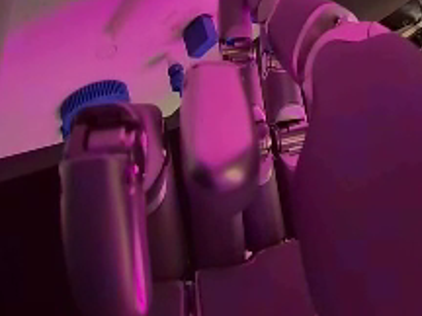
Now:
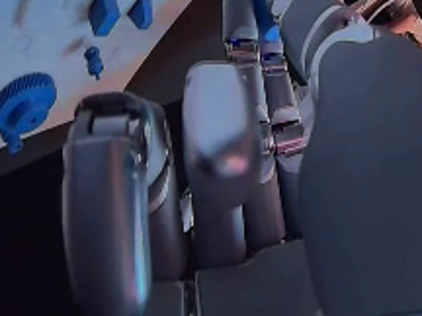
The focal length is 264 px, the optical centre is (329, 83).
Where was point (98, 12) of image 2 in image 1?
[199, 34]
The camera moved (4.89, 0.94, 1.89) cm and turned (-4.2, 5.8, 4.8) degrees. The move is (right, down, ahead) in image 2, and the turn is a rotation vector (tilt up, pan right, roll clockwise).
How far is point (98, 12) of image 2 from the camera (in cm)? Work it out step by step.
Same point in image 1: (199, 34)
Lens distortion: too large to triangulate
Depth: about 14.1 cm
